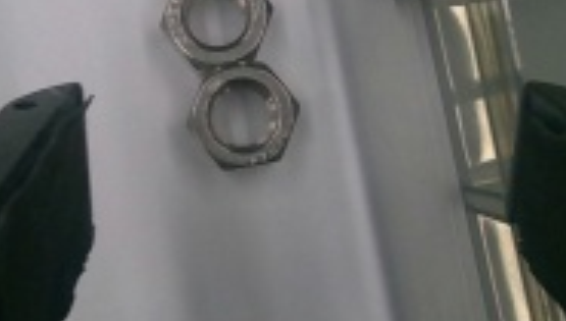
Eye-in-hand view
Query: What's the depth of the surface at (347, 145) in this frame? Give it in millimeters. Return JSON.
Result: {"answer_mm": 152}
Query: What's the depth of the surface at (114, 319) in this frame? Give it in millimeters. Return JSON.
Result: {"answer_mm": 149}
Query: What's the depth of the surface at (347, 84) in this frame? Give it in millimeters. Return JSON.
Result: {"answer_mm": 151}
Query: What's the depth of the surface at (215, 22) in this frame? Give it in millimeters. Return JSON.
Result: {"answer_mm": 147}
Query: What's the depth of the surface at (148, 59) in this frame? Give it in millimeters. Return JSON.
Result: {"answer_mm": 146}
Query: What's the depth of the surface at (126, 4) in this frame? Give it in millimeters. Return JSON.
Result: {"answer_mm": 145}
